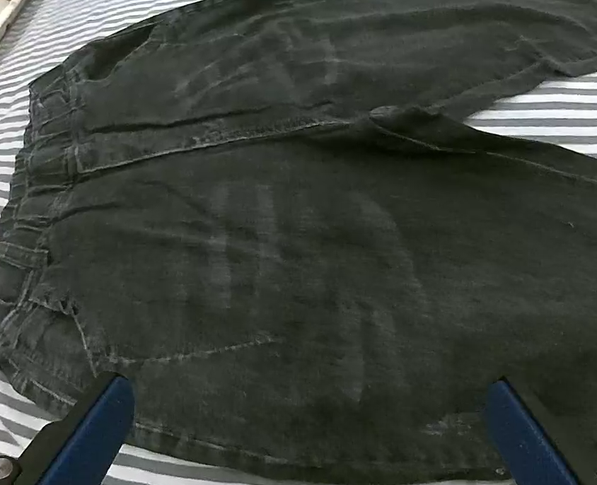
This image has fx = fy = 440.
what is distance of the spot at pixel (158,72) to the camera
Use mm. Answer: 361 millimetres
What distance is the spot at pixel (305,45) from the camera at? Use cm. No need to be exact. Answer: 36 centimetres
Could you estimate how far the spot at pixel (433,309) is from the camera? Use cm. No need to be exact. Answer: 24 centimetres
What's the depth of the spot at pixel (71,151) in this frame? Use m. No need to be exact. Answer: 0.32 metres
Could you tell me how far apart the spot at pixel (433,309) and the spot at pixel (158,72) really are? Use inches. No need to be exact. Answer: 12 inches
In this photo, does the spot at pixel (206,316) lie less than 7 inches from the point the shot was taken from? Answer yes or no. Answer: No
